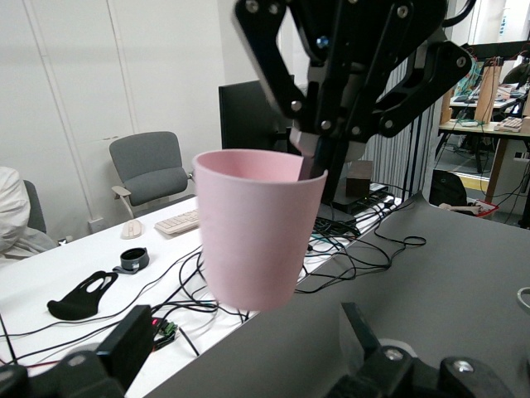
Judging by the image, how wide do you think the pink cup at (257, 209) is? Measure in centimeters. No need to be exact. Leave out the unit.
7
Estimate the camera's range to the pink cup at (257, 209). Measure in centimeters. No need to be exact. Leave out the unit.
18
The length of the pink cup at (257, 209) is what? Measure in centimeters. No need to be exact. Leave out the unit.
12
